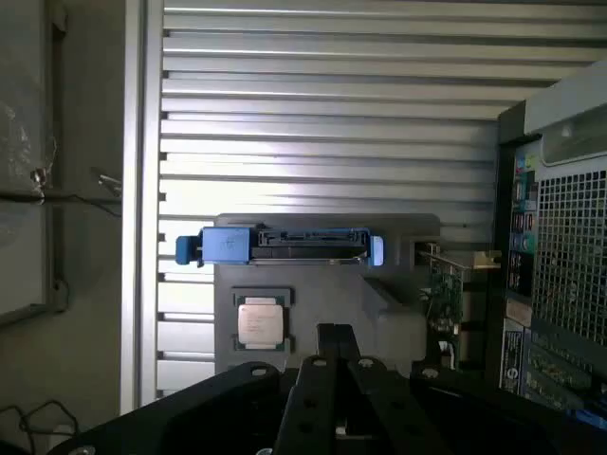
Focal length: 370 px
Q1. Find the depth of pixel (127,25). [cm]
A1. 36.3 centimetres from the camera.

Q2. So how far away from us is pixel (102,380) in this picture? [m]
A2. The depth is 1.218 metres.

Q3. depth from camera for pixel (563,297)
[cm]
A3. 26.9 centimetres.

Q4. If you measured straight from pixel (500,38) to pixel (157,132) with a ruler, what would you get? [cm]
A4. Straight line: 34.5 centimetres.

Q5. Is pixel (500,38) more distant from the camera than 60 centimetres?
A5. No.

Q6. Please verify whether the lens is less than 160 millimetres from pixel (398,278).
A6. No.

